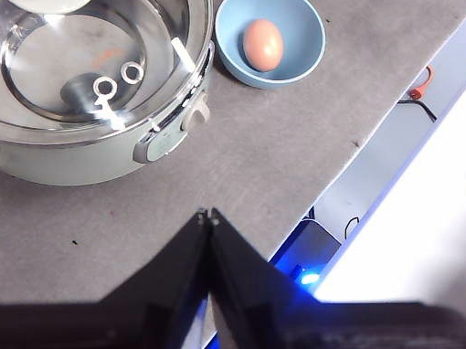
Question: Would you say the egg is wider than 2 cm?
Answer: Yes.

